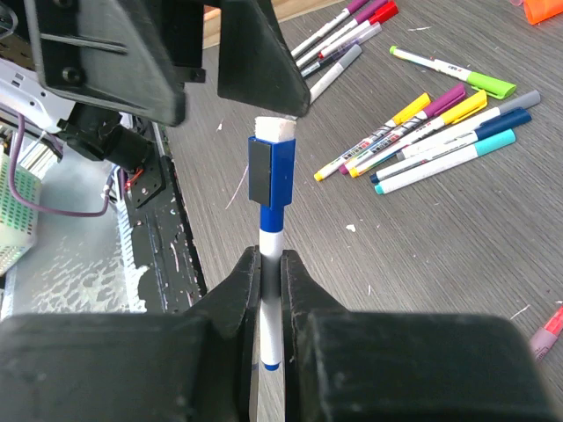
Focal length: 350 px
depth of pixel x=39, y=190:
80.9 cm
pixel x=252, y=33 z-depth:
18.4 cm
pixel x=62, y=185 z distance from camera:
76.7 cm
farther of pixel x=439, y=36 and pixel x=97, y=345:
Pixel x=439, y=36
